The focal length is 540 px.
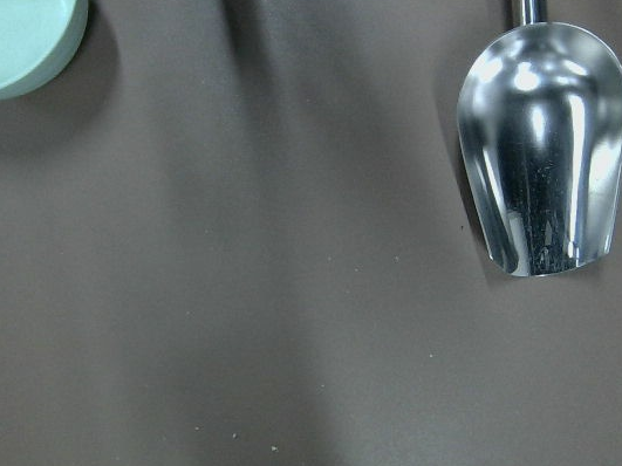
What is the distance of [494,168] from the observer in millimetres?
322

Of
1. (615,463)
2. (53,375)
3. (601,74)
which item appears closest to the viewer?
(601,74)

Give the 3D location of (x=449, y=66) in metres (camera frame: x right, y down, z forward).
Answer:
(0.090, -0.109, 0.353)

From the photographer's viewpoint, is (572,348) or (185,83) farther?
(185,83)

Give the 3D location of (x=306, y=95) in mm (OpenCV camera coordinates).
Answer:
(-3, -92, 358)

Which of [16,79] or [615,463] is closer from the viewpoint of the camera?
[16,79]

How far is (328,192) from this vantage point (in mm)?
353

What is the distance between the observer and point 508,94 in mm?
316

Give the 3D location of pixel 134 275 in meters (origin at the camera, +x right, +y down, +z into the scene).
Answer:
(-0.117, 0.028, 0.357)

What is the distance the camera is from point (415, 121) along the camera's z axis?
13.85 inches

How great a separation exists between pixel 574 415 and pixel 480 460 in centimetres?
6.3

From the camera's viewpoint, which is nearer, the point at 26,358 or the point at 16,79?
the point at 16,79

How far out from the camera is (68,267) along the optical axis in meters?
0.360

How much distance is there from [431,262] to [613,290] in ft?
0.363

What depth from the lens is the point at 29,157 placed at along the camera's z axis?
1.203 feet

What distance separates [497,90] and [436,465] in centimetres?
22.9

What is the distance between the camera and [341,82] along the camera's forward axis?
0.357 metres

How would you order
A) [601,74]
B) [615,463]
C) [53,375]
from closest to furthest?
[601,74] < [615,463] < [53,375]

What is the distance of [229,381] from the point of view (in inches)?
13.75

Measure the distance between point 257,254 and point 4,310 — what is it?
0.576ft

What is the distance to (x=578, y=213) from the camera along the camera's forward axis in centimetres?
31.8

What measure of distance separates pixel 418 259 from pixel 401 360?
64 millimetres

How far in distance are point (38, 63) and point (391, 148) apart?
0.725 ft
